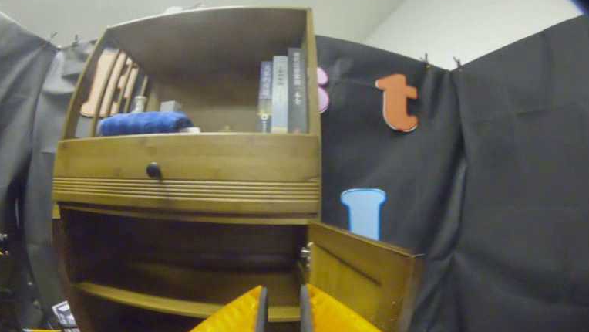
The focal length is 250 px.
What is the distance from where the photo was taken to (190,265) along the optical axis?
61.3 cm

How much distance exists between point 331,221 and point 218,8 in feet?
2.621

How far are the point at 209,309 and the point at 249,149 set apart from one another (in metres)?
0.358

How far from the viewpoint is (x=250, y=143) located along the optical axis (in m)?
0.389

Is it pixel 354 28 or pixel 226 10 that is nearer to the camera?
pixel 226 10

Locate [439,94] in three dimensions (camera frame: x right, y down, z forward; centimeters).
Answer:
(65.3, -37.5, 93.3)

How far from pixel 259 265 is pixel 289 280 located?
126 mm

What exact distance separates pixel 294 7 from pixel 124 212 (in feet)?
2.110

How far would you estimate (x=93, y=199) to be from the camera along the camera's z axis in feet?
1.077

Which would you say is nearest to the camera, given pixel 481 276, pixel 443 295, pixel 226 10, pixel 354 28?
pixel 226 10

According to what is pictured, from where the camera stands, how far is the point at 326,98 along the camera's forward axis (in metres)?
0.881

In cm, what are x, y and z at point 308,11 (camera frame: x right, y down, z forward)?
(4.3, -45.6, 52.3)

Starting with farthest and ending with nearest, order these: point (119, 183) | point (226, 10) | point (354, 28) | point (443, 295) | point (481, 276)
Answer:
point (354, 28)
point (443, 295)
point (481, 276)
point (226, 10)
point (119, 183)

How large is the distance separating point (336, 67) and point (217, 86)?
1.559 ft

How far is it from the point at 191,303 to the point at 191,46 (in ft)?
2.556

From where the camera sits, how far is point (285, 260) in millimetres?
684

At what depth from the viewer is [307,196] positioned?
0.379 m

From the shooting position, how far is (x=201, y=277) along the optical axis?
1.782 feet

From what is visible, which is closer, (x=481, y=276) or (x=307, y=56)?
(x=307, y=56)

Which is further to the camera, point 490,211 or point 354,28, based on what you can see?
point 354,28

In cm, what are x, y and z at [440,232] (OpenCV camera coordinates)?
(58.3, 28.0, 82.2)

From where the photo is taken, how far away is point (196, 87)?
76.7 centimetres

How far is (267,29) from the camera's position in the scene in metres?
0.585
